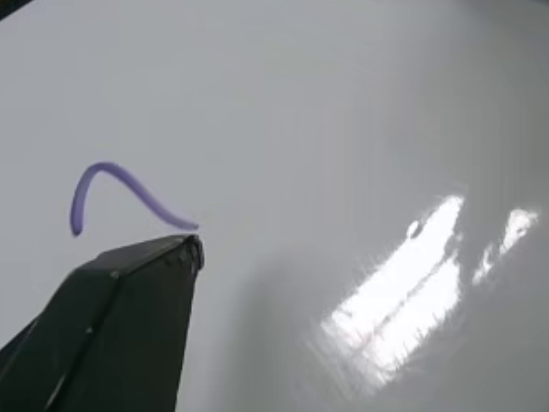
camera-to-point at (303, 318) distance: 13.2 centimetres
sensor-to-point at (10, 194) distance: 14.7 centimetres
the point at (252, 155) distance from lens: 15.0 centimetres
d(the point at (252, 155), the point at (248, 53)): 2.7 centimetres
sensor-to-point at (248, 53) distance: 16.3 centimetres
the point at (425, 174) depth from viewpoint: 14.5 centimetres
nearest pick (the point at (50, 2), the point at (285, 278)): the point at (285, 278)
